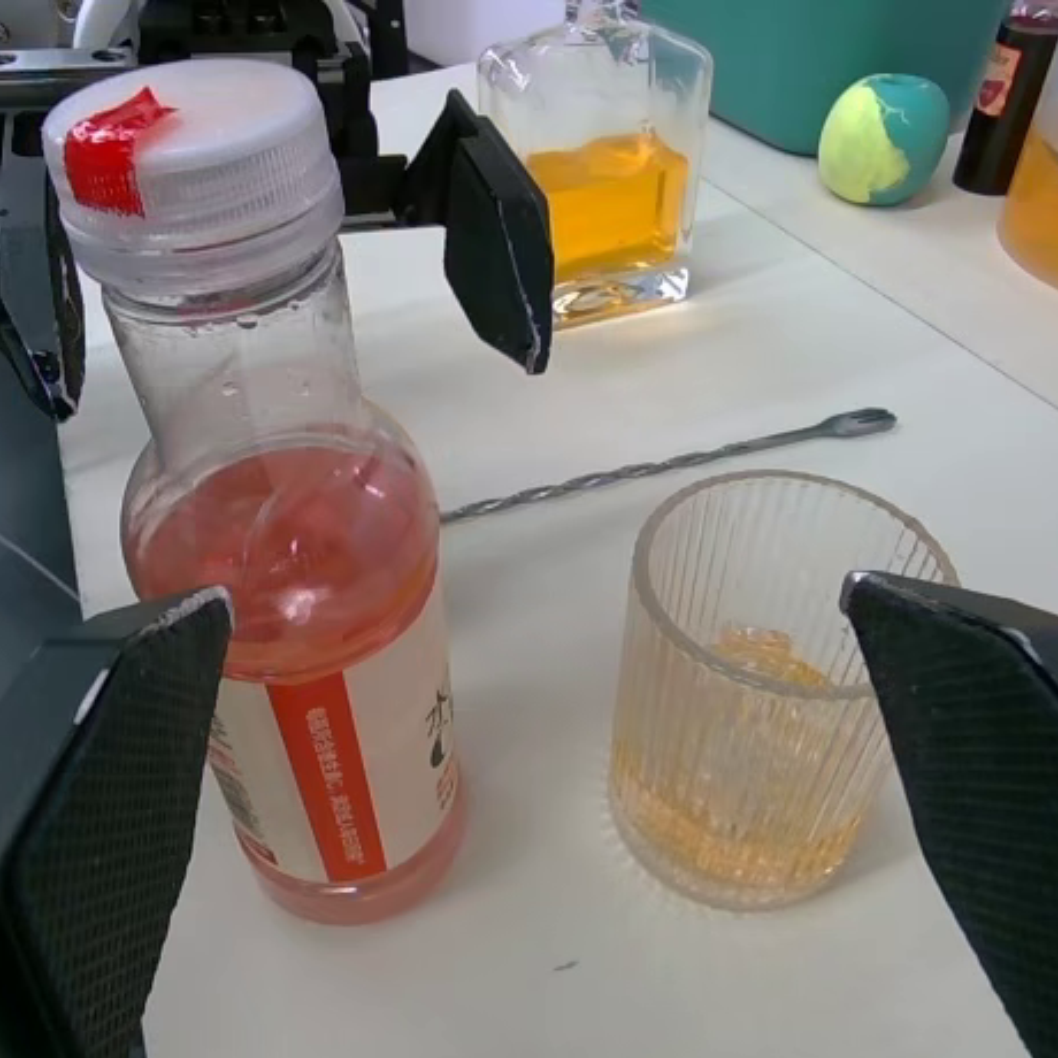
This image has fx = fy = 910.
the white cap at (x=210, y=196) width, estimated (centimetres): 4
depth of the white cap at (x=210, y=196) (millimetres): 112
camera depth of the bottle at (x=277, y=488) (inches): 6
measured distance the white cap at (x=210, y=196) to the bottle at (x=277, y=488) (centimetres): 5
